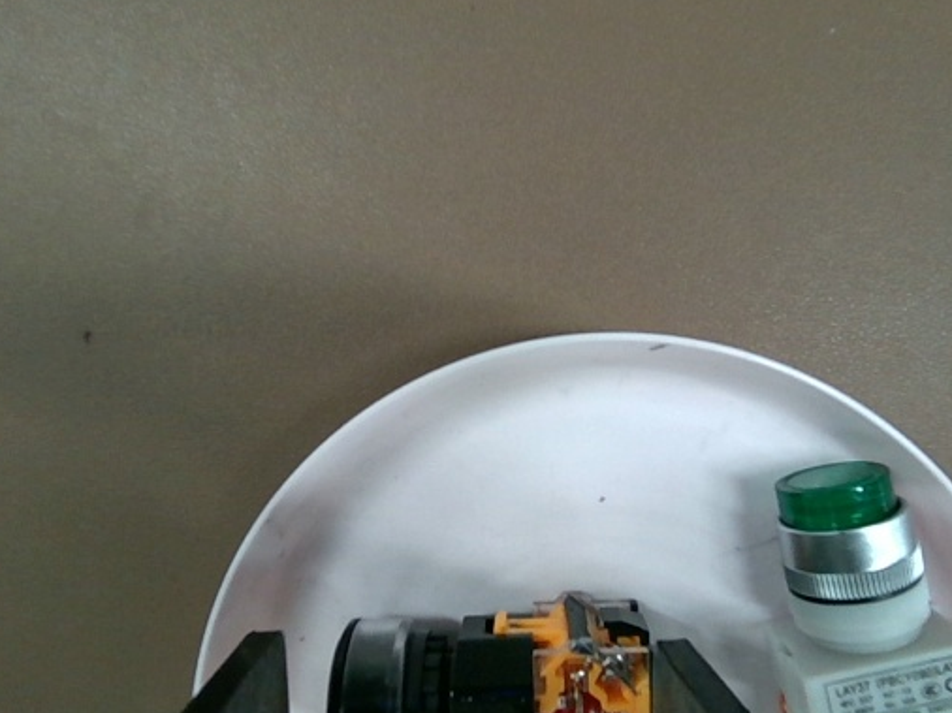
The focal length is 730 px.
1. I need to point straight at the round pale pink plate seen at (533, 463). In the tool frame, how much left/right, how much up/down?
1.3 centimetres right / 4.2 centimetres up
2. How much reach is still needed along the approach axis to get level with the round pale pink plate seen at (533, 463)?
about 1.0 centimetres
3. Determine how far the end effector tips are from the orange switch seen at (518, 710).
about 2.8 centimetres
